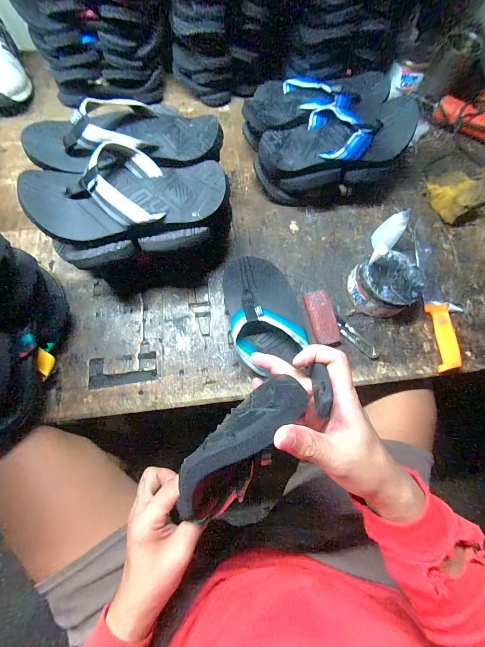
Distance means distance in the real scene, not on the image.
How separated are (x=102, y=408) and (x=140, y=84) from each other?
0.685 m

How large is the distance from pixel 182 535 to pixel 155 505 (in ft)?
0.139

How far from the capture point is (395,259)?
451 mm

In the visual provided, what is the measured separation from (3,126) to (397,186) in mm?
852

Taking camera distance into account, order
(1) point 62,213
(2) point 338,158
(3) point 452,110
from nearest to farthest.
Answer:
(1) point 62,213
(2) point 338,158
(3) point 452,110

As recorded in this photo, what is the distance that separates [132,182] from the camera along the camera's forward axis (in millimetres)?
392

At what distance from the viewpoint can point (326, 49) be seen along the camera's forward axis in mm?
592

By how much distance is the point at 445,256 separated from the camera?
1.719 feet

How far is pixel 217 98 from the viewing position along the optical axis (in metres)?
0.637

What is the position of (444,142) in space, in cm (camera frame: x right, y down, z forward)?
(45.6, -40.8, 63.0)

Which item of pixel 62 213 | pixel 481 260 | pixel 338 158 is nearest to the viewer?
pixel 62 213

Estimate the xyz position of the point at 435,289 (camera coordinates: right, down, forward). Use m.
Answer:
(0.343, -0.061, 0.498)

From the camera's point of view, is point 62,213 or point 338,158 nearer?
point 62,213

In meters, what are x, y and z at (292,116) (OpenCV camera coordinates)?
(0.091, -0.375, 0.508)

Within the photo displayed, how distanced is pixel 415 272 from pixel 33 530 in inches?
25.53

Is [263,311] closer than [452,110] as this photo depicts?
Yes

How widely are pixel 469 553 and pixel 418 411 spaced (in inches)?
9.72

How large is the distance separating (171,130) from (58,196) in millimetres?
193

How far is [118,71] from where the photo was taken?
0.591 metres

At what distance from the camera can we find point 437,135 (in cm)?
63.0

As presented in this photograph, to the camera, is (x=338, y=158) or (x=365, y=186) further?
(x=365, y=186)

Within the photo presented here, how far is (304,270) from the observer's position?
1.651 feet

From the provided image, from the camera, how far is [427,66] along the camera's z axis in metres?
0.634
